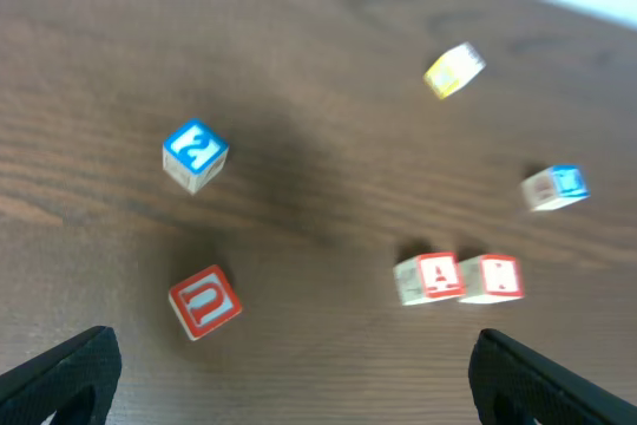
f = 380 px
Which way should the block at <203, 300> be pushed to move it toward the middle of the photo, left or right? Answer: Right.
If the block at <203, 300> were nudged slightly to the right from the camera's view, would the block at <203, 300> and the red-faced cube at <490, 270> end up closer together or further apart? Answer: Closer together.
